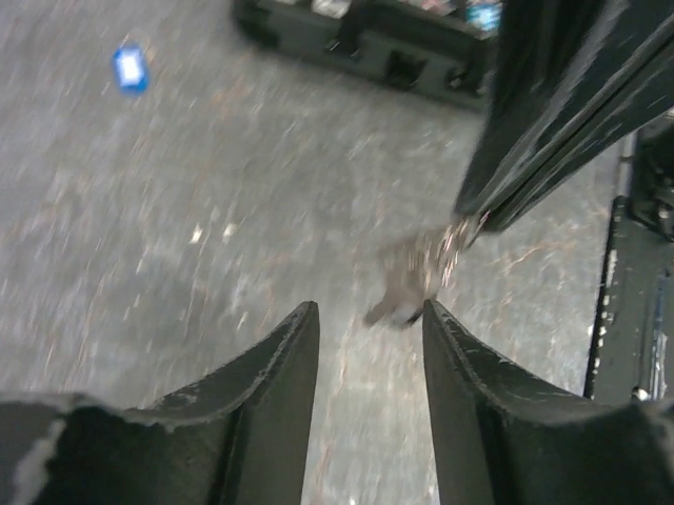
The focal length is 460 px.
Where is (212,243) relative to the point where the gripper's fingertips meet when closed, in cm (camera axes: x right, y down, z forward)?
(-10.7, -2.6, 21.5)

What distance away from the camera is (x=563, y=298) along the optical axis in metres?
0.413

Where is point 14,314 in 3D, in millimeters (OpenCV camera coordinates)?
(-212, 41, 316)

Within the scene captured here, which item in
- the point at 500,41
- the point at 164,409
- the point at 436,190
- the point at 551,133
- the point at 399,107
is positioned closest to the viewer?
the point at 164,409

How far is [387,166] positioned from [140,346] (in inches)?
10.08

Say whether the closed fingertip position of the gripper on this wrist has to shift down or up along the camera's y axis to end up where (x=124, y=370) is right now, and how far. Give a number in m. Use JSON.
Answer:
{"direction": "down", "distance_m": 0.060}

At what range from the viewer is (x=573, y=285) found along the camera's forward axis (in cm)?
42.1

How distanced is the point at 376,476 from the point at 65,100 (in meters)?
0.381

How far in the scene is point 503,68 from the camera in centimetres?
12.7

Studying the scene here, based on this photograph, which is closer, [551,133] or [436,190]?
[551,133]

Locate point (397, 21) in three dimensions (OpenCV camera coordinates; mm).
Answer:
(53, -199, 388)

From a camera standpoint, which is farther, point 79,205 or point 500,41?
point 79,205

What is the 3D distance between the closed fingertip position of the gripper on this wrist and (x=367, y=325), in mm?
218

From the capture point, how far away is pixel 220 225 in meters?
0.371

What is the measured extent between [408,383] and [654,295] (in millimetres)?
287

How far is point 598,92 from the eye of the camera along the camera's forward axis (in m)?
0.094

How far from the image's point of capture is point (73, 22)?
0.419 meters

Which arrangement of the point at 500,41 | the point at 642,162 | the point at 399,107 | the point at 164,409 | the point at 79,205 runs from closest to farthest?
the point at 164,409 → the point at 500,41 → the point at 79,205 → the point at 399,107 → the point at 642,162

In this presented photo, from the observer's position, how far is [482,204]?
12.0 centimetres

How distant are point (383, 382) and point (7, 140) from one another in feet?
1.112

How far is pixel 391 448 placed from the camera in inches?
12.96

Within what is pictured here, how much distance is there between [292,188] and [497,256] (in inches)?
7.79

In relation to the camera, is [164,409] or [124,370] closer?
[164,409]

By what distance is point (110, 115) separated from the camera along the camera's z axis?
0.390 m

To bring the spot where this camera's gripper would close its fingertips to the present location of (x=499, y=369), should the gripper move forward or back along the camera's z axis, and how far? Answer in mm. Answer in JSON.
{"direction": "back", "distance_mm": 61}

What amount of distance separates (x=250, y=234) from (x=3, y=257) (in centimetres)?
16.5

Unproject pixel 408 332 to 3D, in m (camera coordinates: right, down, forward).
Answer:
(0.058, 0.065, 0.367)
